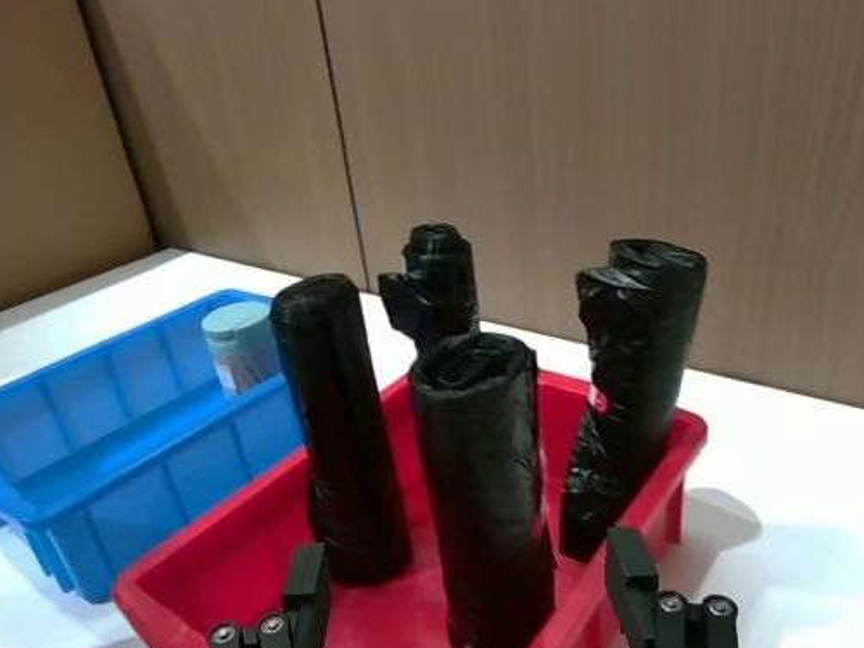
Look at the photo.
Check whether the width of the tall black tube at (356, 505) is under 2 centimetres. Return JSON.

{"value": false}

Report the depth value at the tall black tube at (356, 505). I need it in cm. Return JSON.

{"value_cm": 33.5}

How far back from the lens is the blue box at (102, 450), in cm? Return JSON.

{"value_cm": 50.3}

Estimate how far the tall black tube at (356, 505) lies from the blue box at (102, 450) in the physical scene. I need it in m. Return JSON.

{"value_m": 0.272}

